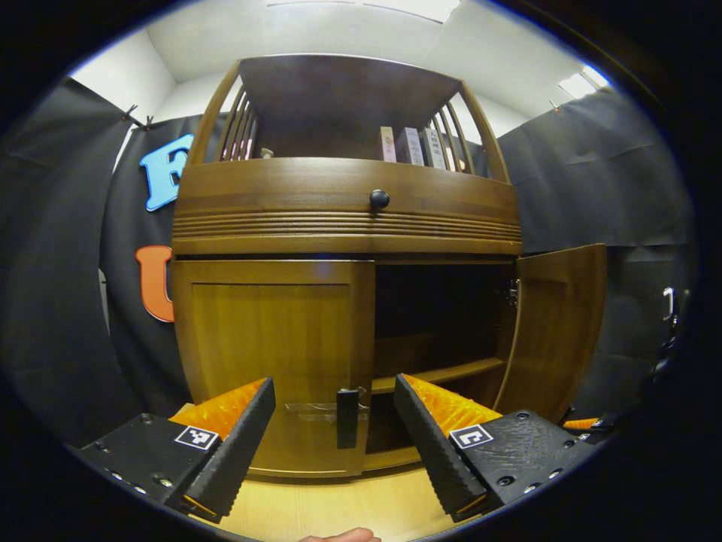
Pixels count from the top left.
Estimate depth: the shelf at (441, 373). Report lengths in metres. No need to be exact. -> 0.34 metres
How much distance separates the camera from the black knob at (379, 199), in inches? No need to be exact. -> 11 inches
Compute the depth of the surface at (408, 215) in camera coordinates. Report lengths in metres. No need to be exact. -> 0.30 metres
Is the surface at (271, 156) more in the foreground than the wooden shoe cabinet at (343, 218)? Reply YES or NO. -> NO
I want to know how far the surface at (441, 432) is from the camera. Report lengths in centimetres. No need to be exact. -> 7 centimetres
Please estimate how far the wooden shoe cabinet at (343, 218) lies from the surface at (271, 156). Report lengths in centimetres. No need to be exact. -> 53 centimetres
